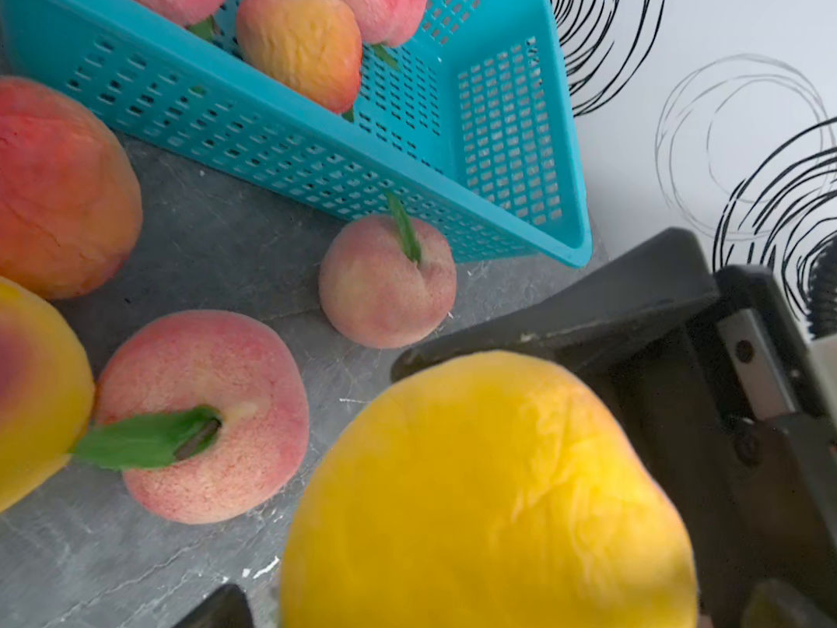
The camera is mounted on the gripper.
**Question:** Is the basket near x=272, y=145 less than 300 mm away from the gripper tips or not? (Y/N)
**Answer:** Y

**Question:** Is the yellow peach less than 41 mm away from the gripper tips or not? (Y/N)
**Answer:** Y

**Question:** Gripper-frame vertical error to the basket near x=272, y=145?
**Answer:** 41 mm up

